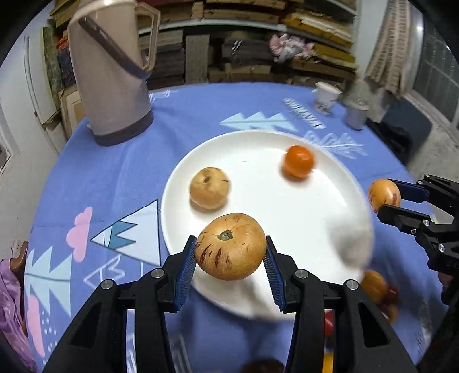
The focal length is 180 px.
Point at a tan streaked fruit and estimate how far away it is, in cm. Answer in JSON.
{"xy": [231, 246], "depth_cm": 9.7}
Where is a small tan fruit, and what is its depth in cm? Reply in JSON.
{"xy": [209, 188], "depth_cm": 18.2}
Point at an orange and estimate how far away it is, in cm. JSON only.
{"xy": [298, 161], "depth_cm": 21.9}
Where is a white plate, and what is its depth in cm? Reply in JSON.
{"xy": [324, 218], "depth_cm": 20.7}
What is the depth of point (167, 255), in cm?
17.9
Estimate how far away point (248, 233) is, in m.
0.10
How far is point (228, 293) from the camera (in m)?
0.14
